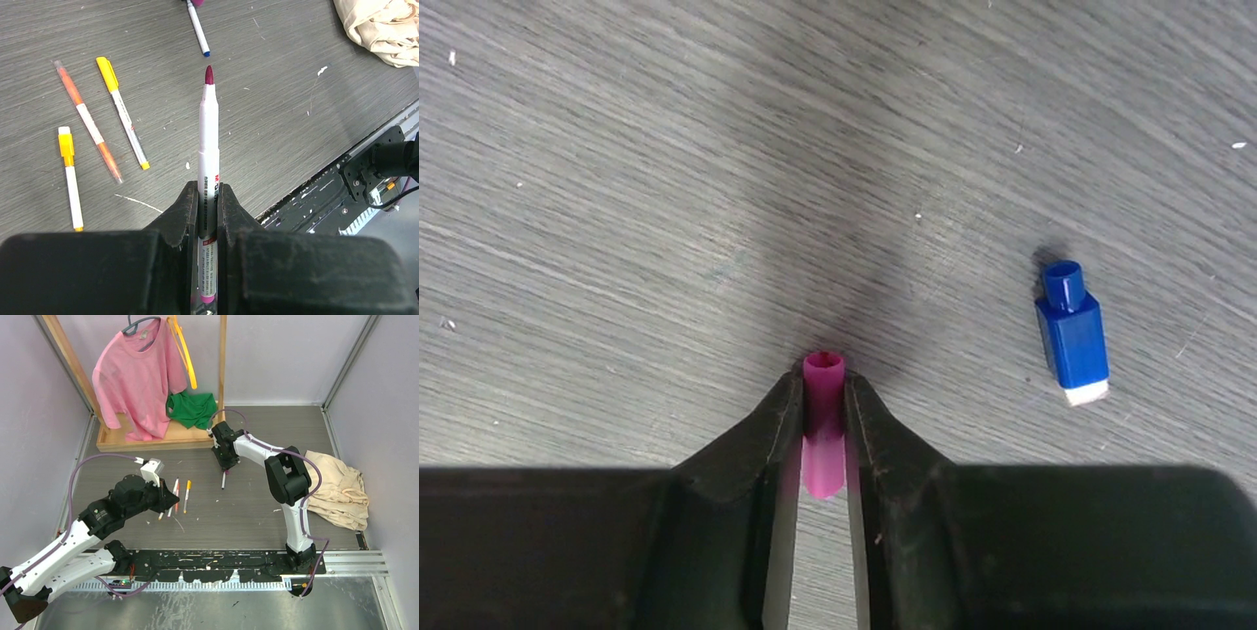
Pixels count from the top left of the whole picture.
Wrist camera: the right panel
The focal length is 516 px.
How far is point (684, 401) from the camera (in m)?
0.154
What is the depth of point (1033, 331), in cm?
14.2
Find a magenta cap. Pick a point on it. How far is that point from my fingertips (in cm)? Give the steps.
Where the fingertips would meet: at (823, 382), depth ≈ 14.9 cm
Magenta cap: at (826, 375), depth ≈ 13.5 cm
Ahead = object depth − fingertip depth = 13.5 − 14.9 = -1.4 cm
Right of the fingertips ≈ 0.1 cm
Down from the fingertips ≈ -0.4 cm
Total distance = √(ahead² + right² + down²) = √((-1.4)² + 0.1² + (-0.4)²) = 1.5 cm
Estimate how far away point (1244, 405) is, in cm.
15.4
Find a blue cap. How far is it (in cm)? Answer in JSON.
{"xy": [1070, 331], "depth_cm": 12.8}
